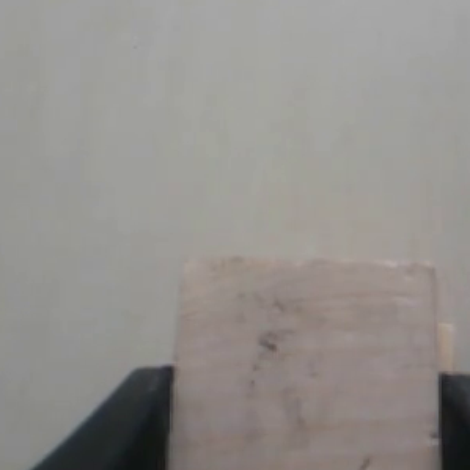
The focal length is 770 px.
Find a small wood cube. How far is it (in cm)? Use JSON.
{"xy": [304, 411], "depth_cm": 10.1}
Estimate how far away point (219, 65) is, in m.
0.41
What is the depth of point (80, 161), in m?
0.40
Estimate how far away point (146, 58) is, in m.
0.42
